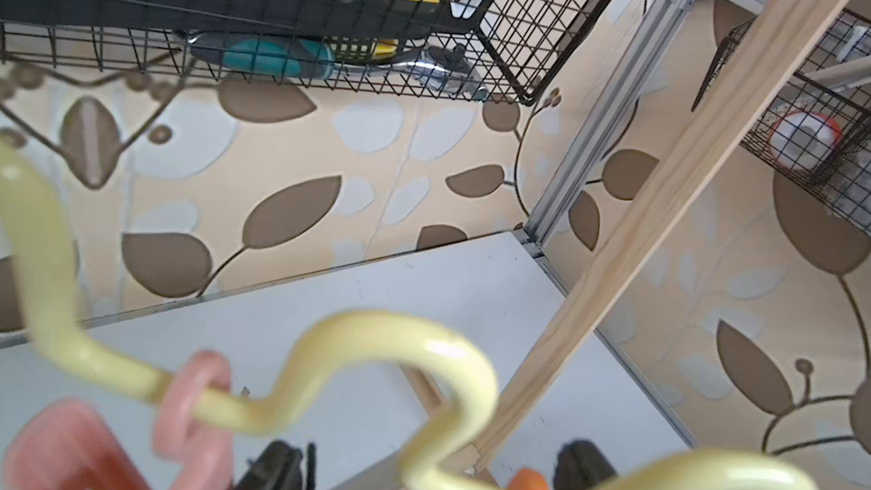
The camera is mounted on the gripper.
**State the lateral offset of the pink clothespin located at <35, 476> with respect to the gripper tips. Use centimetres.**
7.4cm left

